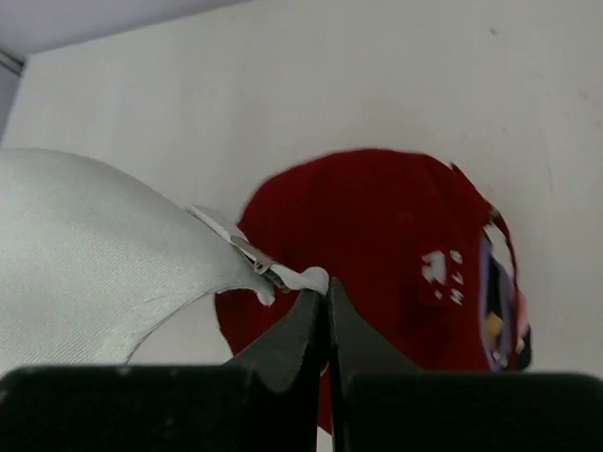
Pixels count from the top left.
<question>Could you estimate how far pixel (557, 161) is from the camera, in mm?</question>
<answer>432</answer>
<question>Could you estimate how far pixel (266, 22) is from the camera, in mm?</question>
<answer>653</answer>
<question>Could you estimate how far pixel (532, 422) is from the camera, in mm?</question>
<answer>31</answer>
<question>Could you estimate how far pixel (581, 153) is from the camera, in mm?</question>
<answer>425</answer>
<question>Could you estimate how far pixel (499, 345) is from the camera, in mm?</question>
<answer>244</answer>
